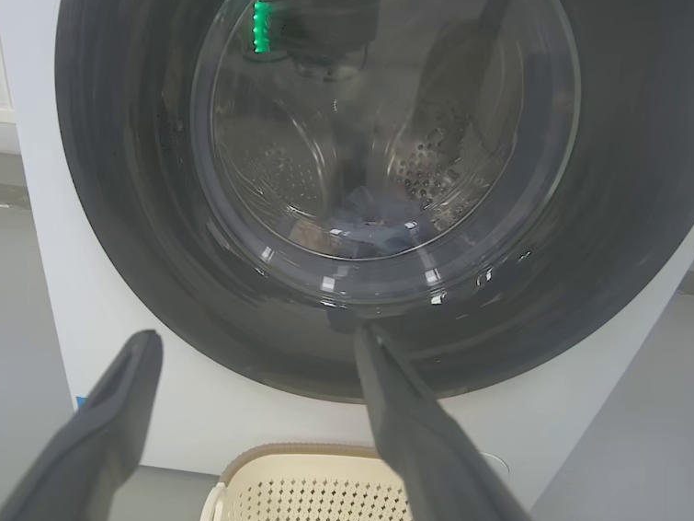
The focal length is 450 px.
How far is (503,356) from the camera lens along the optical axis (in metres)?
0.423

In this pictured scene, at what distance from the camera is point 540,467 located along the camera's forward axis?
56.1cm

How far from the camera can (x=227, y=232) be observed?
0.404 meters

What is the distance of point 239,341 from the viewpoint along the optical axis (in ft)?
1.360

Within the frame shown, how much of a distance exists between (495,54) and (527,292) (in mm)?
193

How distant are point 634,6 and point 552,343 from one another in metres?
0.258

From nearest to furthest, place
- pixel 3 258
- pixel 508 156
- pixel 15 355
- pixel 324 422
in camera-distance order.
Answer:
pixel 508 156
pixel 324 422
pixel 15 355
pixel 3 258

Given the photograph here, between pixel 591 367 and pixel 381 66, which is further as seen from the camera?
pixel 591 367

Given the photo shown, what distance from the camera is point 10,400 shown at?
0.609m

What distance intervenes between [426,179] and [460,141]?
41 mm

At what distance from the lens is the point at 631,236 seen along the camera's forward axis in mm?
385

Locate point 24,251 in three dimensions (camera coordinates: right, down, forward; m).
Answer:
(-0.786, -0.025, 0.986)

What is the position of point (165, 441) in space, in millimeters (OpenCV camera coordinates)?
(-225, 228, 522)

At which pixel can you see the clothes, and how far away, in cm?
[369, 218], 42.6 cm

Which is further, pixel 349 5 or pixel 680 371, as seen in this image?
pixel 680 371

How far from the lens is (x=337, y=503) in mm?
523

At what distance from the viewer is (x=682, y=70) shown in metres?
0.333

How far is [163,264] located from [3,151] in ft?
4.074
